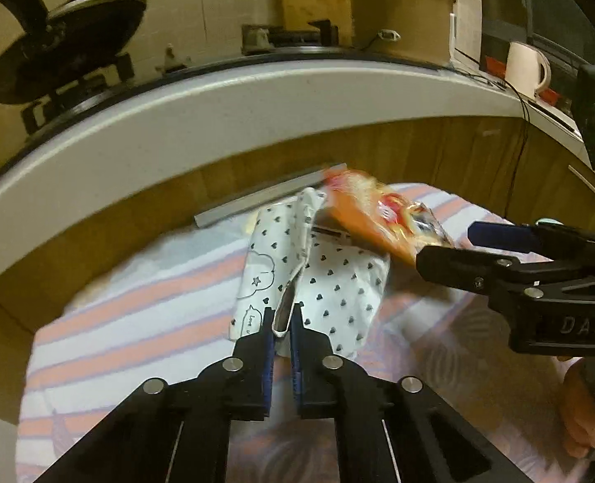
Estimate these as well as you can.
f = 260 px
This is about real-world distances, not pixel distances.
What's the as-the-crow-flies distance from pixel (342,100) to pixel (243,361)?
About 18.8 cm.
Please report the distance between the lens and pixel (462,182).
About 45.1 cm.
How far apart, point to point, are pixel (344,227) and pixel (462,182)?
About 47.1 cm.
